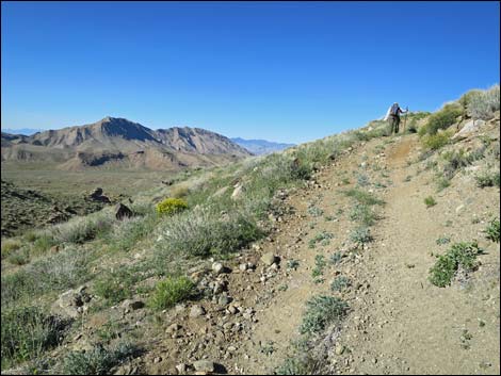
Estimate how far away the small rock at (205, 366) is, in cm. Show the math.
Edges: (192, 365), (214, 366)
Real span ≈ 28.7 cm
Apparent span = √((214 - 192)² + (366 - 365)²) = 22 px
Focal length ≈ 340 px
Depth = focal length · real span / apparent span = 340 · 28.7 / 22 = 443.5 cm
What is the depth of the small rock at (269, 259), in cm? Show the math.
Edges: (260, 259), (276, 259)
Real span ≈ 35.4 cm
Apparent span = 276 - 260 = 16 px
Depth = focal length · real span / apparent span = 340 · 35.4 / 16 = 752.2 cm
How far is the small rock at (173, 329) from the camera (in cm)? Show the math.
Edges: (165, 332), (179, 324)
Real span ≈ 25.0 cm
Apparent span = √((179 - 165)² + (332 - 324)²) = 16 px
Depth = focal length · real span / apparent span = 340 · 25.0 / 16 = 531.2 cm
